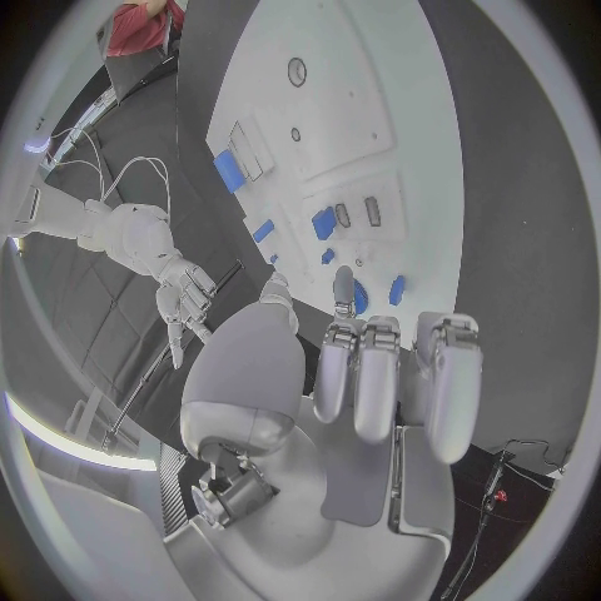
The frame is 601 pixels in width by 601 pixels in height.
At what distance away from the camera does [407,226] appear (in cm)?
12.8

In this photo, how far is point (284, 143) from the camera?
157 mm

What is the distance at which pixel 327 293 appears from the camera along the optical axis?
1.022 feet

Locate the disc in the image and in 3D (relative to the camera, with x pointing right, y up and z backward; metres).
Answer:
(359,297), at (0.078, 0.004, -0.225)

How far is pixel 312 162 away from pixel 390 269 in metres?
0.123

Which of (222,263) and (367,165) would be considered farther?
(222,263)

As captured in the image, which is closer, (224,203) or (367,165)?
(367,165)

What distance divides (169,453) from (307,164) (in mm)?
1908

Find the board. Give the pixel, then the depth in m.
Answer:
(313, 139), 0.131 m

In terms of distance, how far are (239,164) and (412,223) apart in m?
0.260

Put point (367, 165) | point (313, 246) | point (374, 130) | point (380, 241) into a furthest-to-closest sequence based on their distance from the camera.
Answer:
1. point (313, 246)
2. point (380, 241)
3. point (367, 165)
4. point (374, 130)

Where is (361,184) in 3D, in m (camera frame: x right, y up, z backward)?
(0.051, 0.081, -0.130)

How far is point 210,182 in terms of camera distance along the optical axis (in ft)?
1.329

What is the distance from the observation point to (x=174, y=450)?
3.056ft

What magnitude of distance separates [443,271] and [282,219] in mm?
223

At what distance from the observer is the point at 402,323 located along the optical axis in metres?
0.205

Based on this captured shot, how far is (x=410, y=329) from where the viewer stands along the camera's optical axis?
0.201 metres

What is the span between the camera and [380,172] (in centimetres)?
11.5

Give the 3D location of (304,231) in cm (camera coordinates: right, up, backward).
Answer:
(0.3, 8.4, -24.5)
